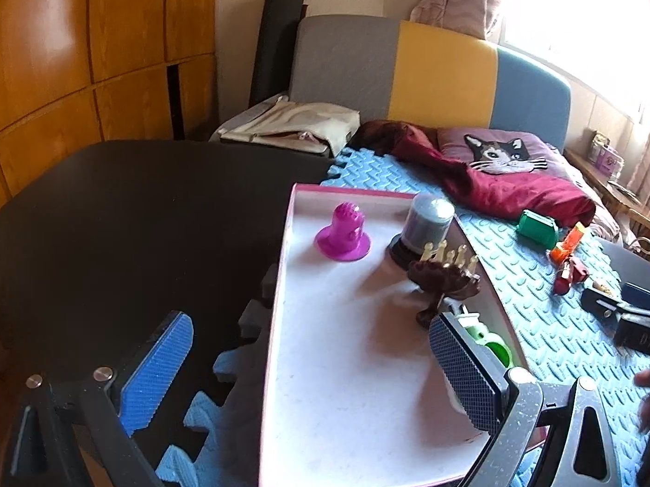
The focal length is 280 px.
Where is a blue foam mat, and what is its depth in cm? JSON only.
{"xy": [544, 323], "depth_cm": 21.1}
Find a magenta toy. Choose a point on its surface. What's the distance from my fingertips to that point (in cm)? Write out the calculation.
Where the fingertips would meet: at (309, 302), depth ≈ 13.1 cm
Magenta toy: at (344, 234), depth ≈ 27.0 cm
Forward = object depth - fingertip depth = 27.0 - 13.1 = 13.9 cm
Right of the fingertips ≈ 3.3 cm
Down from the fingertips ≈ -3.0 cm
Straight-line distance = √(forward² + right² + down²) = √(13.9² + 3.3² + (-3.0)²) = 14.6 cm
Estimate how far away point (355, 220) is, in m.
0.263
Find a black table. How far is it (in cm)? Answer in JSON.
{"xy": [128, 238], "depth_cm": 30.5}
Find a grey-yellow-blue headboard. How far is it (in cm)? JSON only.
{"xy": [428, 72], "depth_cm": 80.9}
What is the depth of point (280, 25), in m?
0.919
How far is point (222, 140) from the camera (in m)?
0.625
